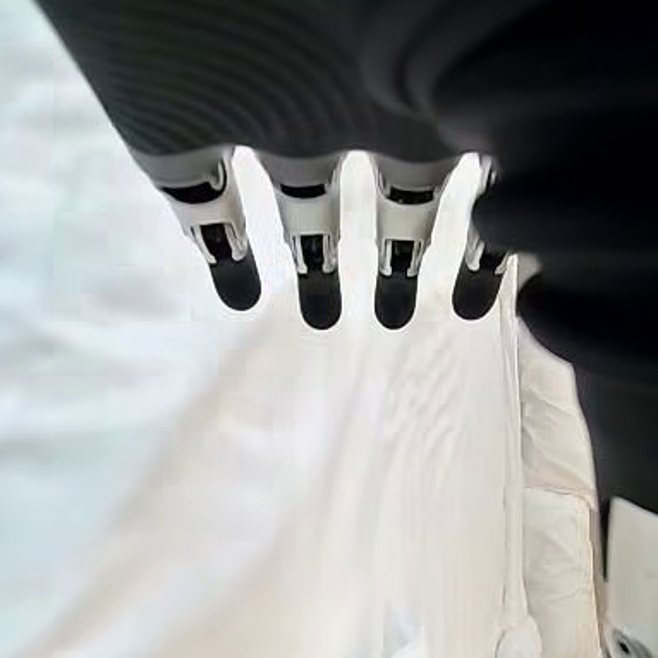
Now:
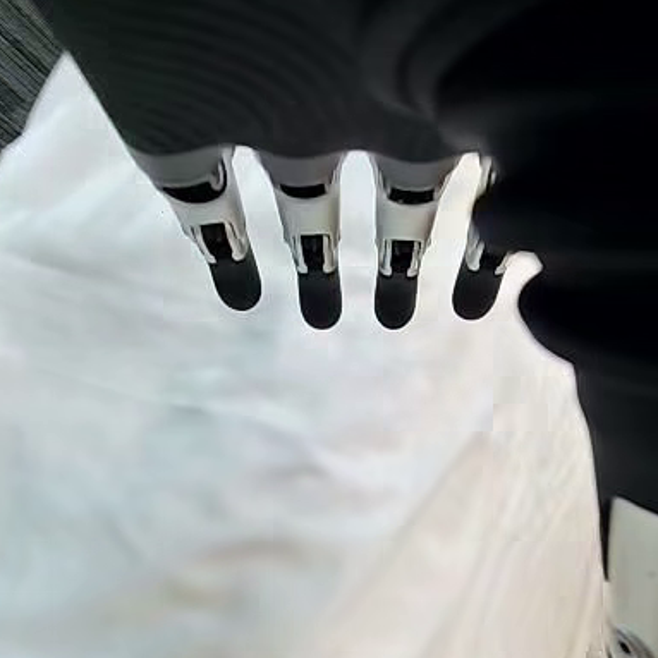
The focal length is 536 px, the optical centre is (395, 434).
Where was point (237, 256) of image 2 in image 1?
on the gripper
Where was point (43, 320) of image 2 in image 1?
out of view
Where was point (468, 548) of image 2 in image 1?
[307, 443]
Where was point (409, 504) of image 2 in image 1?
[198, 385]
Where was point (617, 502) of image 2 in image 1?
on the gripper
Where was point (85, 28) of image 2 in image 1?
on the gripper
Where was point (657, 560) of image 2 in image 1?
on the gripper
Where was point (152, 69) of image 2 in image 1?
on the gripper
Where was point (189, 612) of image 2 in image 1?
out of view
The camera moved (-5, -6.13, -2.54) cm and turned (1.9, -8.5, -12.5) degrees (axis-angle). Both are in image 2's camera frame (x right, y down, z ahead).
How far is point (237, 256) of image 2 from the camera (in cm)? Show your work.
Match in image 1: it moves with the camera, so can't triangulate
Depth ≈ 14.6 cm
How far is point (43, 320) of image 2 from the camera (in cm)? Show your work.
Match in image 1: out of view, so can't triangulate
Depth ≈ 26.6 cm
